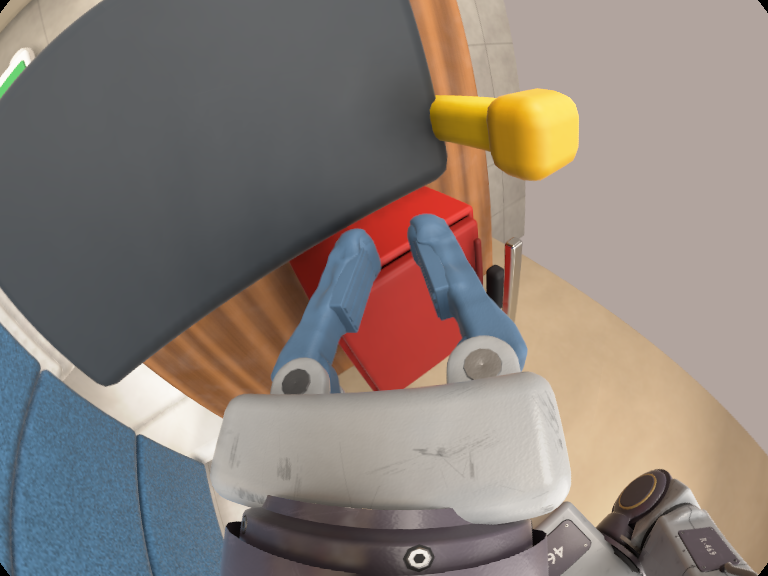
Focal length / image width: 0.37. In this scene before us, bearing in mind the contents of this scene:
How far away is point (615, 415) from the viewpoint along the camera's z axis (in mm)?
736

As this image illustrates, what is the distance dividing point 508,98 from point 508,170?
25 millimetres

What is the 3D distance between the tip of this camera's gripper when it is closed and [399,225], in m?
0.186

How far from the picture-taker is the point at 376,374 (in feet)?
1.094

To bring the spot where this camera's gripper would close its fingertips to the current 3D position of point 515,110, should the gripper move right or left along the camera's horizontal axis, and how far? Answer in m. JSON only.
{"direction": "right", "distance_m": 0.035}

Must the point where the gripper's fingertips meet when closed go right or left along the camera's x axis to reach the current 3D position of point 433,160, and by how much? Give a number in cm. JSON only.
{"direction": "right", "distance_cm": 1.9}

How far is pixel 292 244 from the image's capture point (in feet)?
0.357

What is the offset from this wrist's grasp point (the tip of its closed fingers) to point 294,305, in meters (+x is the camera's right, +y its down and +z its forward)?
(-0.123, 0.042, 0.242)

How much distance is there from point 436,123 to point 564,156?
5.6cm

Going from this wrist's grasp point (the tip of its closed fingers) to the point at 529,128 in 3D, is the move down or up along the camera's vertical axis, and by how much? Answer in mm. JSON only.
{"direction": "up", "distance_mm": 27}

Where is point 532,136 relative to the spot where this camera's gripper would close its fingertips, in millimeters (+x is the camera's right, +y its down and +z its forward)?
(40, -25, -54)

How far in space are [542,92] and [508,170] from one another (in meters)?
0.031

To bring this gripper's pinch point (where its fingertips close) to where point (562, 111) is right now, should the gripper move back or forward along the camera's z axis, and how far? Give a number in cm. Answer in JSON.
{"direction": "back", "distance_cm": 5.6}

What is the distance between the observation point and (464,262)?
0.093 m

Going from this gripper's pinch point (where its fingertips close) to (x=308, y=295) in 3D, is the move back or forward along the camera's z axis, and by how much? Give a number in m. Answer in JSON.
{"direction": "forward", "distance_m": 0.141}

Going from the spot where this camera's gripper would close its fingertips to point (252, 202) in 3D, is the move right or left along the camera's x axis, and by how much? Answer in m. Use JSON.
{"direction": "left", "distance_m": 0.051}

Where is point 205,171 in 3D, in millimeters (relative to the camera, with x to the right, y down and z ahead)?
(-60, -39, 77)

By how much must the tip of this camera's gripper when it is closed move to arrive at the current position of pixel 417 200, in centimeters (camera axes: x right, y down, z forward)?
(3.6, -8.6, 20.8)

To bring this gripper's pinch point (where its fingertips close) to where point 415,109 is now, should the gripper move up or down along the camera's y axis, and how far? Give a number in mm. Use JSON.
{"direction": "up", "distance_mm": 55}

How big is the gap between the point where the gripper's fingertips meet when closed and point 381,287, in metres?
0.143
